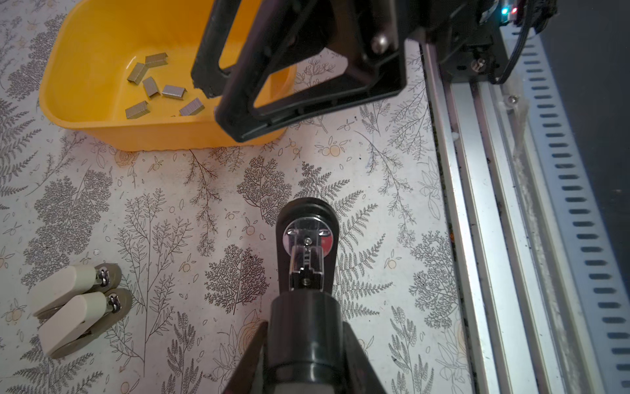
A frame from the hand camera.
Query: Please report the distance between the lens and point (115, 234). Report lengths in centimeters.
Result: Point (115, 234) sits about 23.7 cm away.
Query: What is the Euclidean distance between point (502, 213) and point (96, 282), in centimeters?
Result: 40.0 cm
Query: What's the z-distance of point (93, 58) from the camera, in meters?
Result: Approximately 0.251 m.
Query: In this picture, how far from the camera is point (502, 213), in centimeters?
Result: Looks like 22.2 cm.
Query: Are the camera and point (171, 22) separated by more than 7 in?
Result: Yes
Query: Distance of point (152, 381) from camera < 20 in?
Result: Yes
